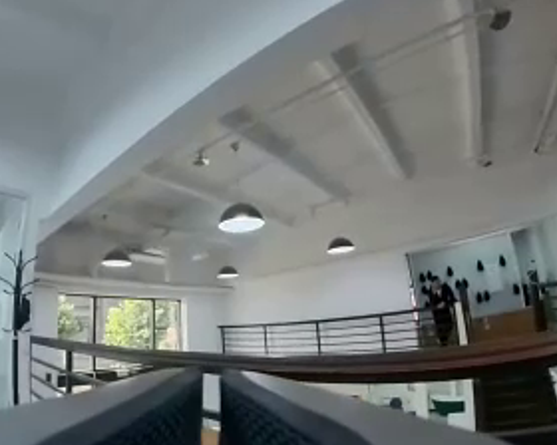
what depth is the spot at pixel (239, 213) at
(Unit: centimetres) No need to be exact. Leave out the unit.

330

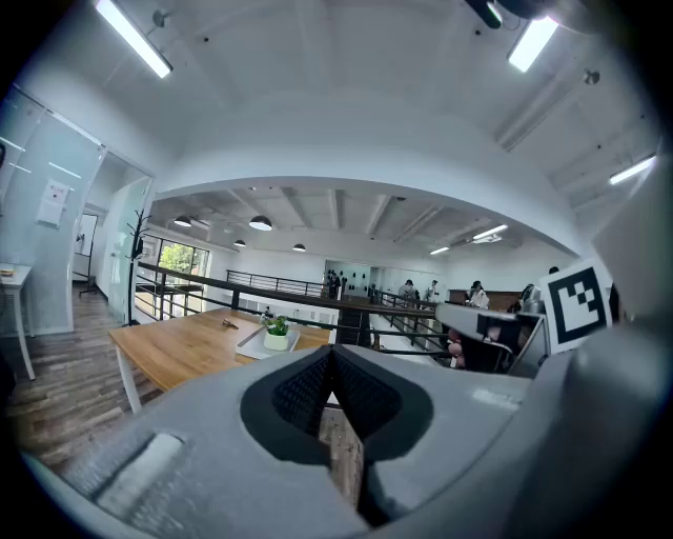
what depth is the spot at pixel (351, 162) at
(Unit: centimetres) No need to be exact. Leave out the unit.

151

